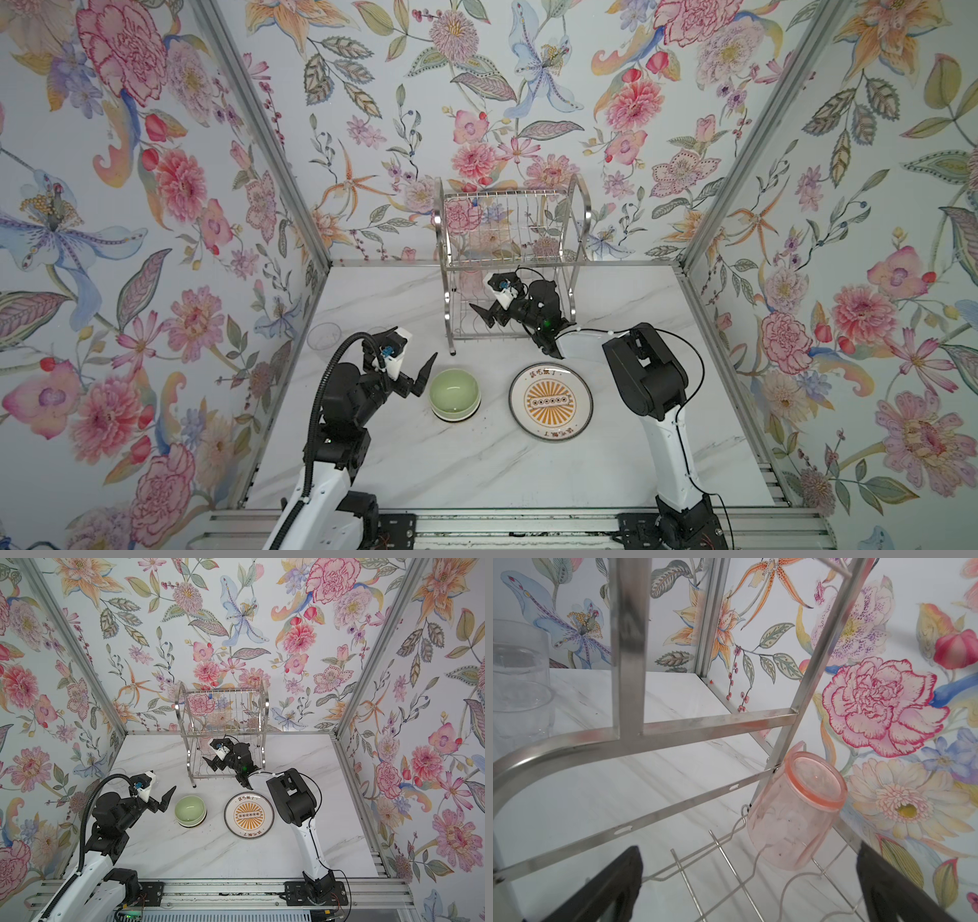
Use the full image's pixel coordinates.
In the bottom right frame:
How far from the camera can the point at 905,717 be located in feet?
0.909

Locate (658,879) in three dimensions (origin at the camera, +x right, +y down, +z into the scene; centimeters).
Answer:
(-7.1, 12.3, 21.5)

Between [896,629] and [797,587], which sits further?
[797,587]

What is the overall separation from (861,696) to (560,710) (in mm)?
457

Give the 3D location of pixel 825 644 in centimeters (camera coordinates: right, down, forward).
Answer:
(7.8, -7.8, 18.3)

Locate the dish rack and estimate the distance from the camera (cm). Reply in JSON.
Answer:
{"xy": [628, 632], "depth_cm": 9.4}

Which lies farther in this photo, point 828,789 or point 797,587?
point 797,587

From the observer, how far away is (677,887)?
0.213m

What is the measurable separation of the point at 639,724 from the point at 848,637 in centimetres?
33.1

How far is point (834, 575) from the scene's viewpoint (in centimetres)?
32.3

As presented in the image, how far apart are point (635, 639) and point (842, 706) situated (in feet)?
1.072

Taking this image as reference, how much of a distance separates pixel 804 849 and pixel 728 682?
0.455m

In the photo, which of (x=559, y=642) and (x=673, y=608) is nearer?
(x=559, y=642)

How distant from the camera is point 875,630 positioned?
0.952 feet

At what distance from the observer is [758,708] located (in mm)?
492

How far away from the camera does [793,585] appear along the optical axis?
1.253 feet

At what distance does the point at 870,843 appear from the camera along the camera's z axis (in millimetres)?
327

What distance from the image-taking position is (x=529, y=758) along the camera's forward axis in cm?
10.4
